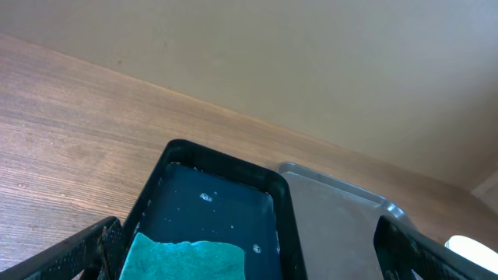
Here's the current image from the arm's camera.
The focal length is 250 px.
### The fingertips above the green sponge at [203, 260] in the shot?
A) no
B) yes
B

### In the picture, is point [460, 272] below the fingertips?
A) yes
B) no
A

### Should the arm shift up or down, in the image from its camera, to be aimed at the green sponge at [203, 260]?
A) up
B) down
B

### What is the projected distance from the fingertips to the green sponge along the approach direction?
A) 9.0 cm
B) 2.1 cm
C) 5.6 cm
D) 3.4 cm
A

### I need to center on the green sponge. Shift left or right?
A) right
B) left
B

